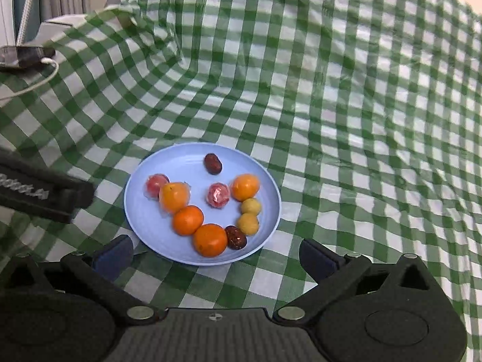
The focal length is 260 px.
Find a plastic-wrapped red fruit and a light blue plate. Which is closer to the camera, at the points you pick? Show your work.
Plastic-wrapped red fruit: at (217, 198), depth ~ 32.8 cm
Light blue plate: at (181, 162), depth ~ 38.0 cm
Depths: 32.8 < 38.0
Answer: plastic-wrapped red fruit
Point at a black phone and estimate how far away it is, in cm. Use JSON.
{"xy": [27, 57], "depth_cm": 28.3}
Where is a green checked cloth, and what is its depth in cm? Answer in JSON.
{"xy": [339, 68], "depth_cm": 50.3}
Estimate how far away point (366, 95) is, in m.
0.50
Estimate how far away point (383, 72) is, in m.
0.47
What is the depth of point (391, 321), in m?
0.04
